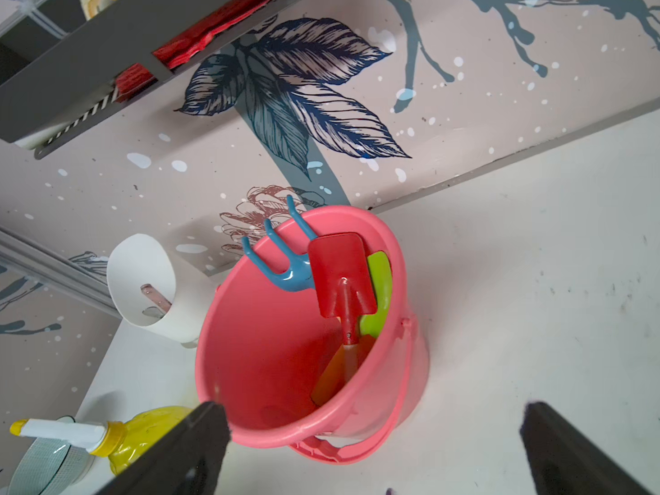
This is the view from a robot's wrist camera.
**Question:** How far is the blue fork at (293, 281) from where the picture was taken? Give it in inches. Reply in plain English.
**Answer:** Relative to the camera, the blue fork at (293, 281) sits at a depth of 14 in.

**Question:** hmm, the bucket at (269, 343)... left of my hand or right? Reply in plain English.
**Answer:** Relative to the end effector, the bucket at (269, 343) falls on the left.

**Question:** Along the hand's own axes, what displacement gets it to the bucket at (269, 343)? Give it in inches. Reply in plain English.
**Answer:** Using the gripper's own axes, the move from the fingertips to the bucket at (269, 343) is 5 in to the left, 7 in down and 8 in forward.

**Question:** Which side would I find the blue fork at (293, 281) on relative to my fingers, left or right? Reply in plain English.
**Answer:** From the hand's current position, the blue fork at (293, 281) is to the left.

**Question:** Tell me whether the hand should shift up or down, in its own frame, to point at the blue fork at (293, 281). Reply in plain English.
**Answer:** In the gripper frame, the vertical direction toward the blue fork at (293, 281) is down.

